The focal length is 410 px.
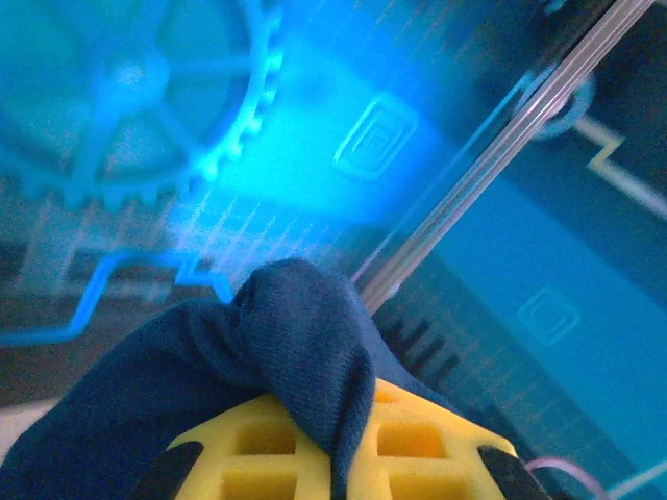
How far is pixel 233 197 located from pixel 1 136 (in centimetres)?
23.0

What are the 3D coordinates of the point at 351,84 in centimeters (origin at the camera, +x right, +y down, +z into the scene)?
(2.1, -19.3, 47.5)

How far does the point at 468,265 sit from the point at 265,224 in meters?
0.409

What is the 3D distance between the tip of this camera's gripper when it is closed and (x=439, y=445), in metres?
0.032

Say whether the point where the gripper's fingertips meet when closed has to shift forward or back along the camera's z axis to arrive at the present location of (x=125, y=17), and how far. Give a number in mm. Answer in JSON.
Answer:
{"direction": "forward", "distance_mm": 216}

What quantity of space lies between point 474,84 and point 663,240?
355 mm

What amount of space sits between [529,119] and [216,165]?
0.547 metres

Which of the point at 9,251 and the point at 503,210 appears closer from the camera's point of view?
the point at 9,251

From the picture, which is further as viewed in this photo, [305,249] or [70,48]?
[305,249]

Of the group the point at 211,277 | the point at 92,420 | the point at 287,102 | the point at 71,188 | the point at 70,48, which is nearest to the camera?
the point at 92,420

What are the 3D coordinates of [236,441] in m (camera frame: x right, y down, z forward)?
(-0.016, 0.031, 0.065)

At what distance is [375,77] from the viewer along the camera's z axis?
1.595 feet

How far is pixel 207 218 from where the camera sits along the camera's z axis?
0.500 meters

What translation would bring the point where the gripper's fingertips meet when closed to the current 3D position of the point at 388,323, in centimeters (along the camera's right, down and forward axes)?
(11.6, 12.5, 78.0)

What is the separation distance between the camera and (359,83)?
47.9 centimetres

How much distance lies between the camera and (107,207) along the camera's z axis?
41.5 centimetres

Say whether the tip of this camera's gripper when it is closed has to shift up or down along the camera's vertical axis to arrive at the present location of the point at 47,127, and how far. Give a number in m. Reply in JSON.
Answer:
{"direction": "up", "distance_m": 0.135}

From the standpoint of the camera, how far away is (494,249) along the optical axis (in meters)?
0.737

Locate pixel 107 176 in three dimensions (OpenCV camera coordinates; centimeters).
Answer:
(-21.9, -7.1, 39.0)

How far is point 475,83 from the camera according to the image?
595mm

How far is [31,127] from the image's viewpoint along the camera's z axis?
32.6 centimetres

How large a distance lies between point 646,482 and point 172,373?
742 millimetres

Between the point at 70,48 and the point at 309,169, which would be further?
the point at 309,169

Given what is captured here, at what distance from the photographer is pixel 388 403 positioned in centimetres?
7.6

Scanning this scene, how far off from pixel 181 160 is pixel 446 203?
1.693 ft

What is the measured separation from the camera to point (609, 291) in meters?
0.619

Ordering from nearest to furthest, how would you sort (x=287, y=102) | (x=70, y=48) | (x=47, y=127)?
(x=70, y=48), (x=47, y=127), (x=287, y=102)
